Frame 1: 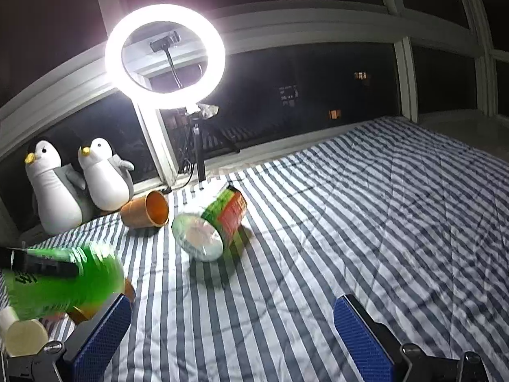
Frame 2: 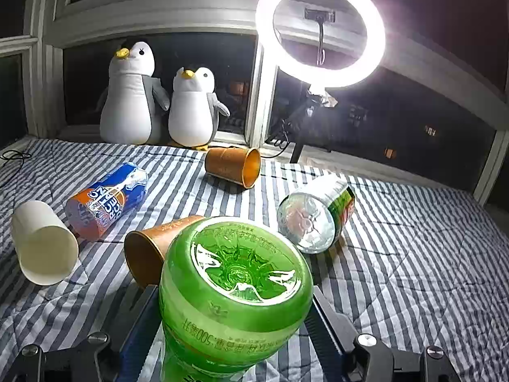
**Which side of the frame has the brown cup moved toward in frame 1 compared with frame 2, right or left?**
left

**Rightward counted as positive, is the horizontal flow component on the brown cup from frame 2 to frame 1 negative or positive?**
negative

